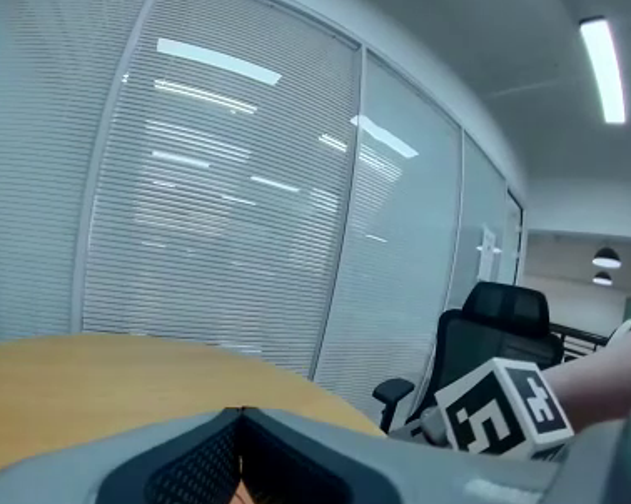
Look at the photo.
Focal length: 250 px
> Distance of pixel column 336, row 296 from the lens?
128.1 cm
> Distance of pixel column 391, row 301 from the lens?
153.4 cm
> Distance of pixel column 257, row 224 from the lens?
103.7 cm
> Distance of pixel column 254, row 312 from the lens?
104.3 cm
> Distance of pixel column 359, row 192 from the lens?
134.4 cm
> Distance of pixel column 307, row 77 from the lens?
116.3 cm
